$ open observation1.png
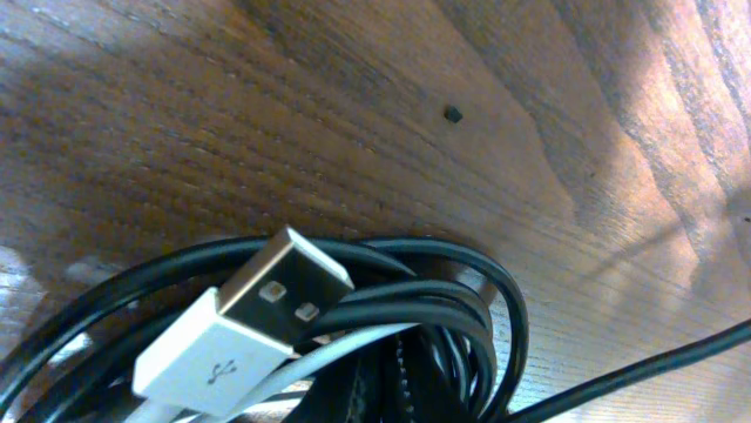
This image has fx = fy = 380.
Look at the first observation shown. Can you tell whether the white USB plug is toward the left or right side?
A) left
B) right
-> A
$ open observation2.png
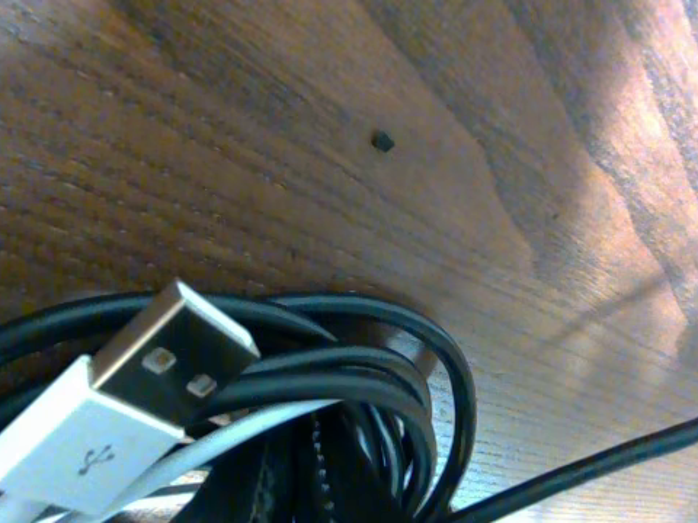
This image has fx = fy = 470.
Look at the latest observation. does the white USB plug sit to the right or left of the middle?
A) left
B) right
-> A
